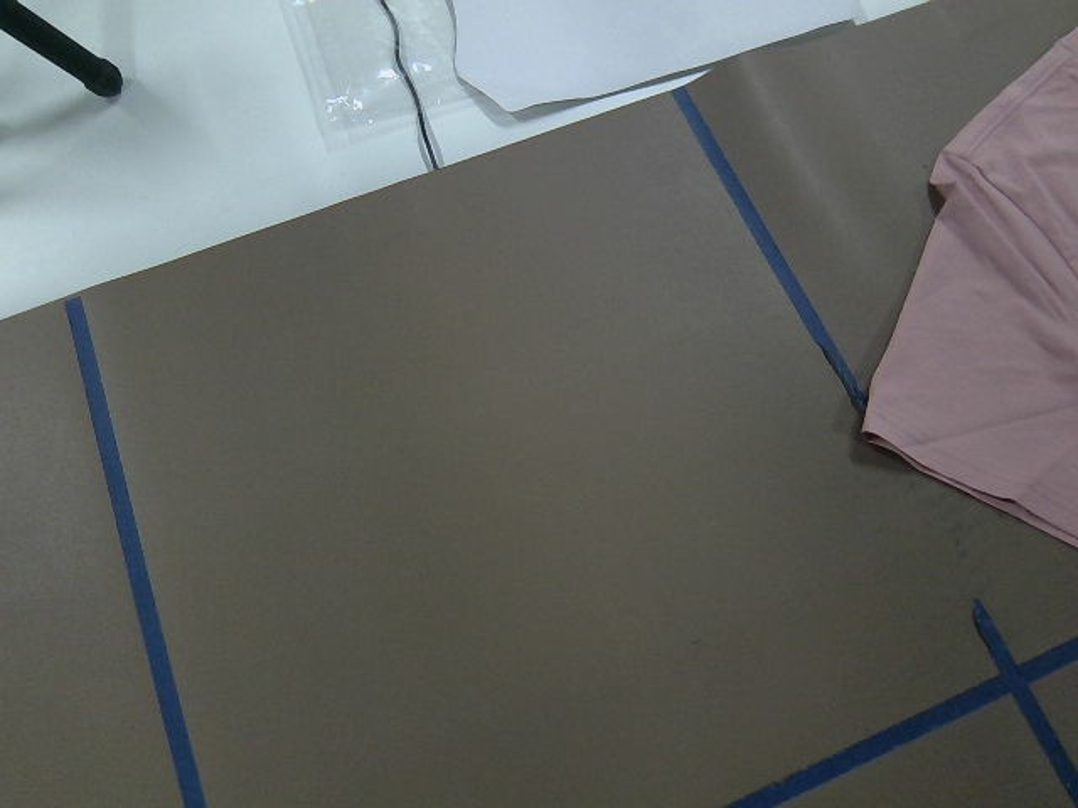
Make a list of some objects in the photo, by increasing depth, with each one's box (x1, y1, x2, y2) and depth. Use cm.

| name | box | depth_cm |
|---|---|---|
| blue tape strip | [66, 298, 205, 808] | 38.3 |
| blue tape strip | [974, 601, 1078, 806] | 40.2 |
| pink cloth | [864, 30, 1078, 545] | 45.3 |
| black tripod leg | [0, 0, 123, 98] | 60.2 |
| clear plastic bag | [280, 0, 470, 146] | 64.7 |
| white paper sheet | [453, 0, 861, 111] | 65.0 |

